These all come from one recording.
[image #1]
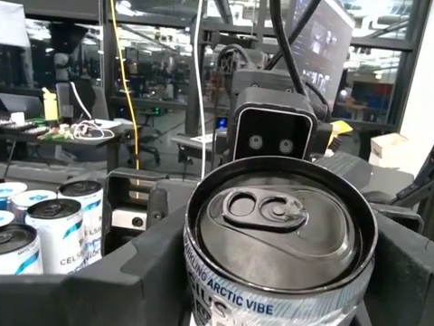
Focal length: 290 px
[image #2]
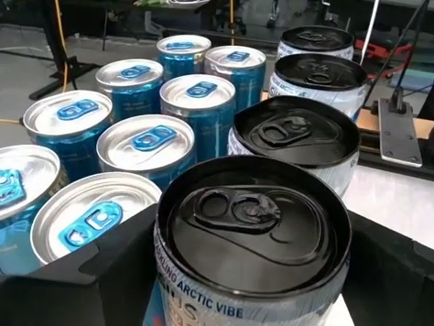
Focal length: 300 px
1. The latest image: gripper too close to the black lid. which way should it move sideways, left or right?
left
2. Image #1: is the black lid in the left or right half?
left
